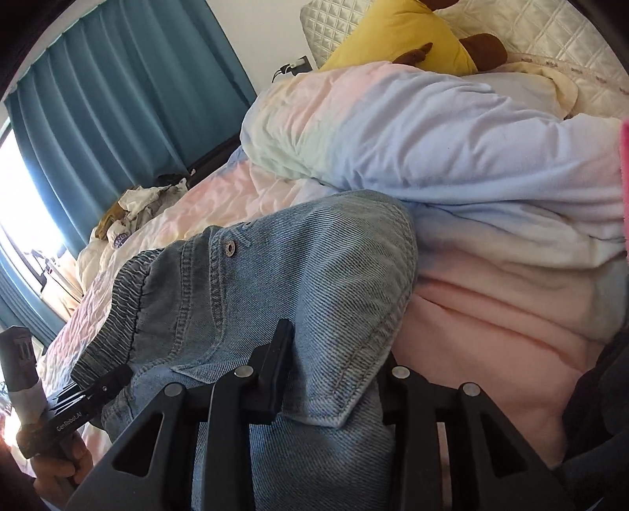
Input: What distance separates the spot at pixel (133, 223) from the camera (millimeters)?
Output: around 923 mm
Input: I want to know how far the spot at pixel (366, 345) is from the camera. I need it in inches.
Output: around 3.2 in
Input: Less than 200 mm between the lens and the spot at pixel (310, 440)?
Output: yes
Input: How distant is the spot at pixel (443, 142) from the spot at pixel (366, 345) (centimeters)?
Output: around 15.6 cm
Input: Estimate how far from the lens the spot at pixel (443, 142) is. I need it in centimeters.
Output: around 14.6 cm
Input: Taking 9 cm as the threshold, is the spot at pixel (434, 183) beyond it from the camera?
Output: yes
